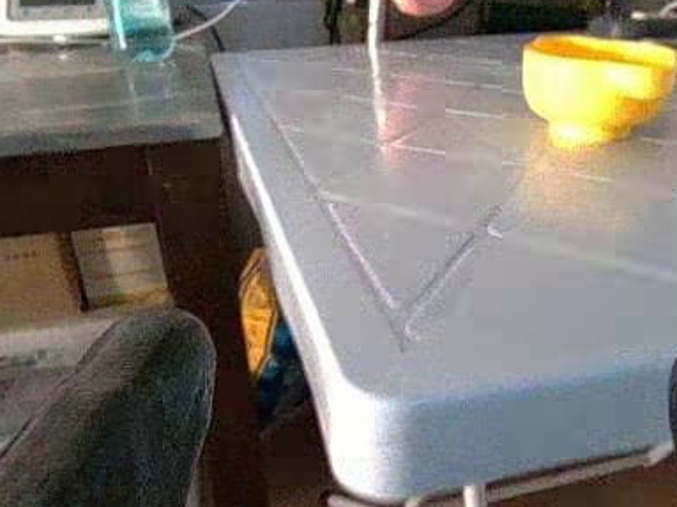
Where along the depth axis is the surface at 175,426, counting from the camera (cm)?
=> 8.7 centimetres
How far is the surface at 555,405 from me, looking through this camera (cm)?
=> 22.8 centimetres
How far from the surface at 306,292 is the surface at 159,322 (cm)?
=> 21.0 centimetres
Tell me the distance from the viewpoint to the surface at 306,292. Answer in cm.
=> 30.5 centimetres
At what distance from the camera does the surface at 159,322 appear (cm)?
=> 9.6 centimetres
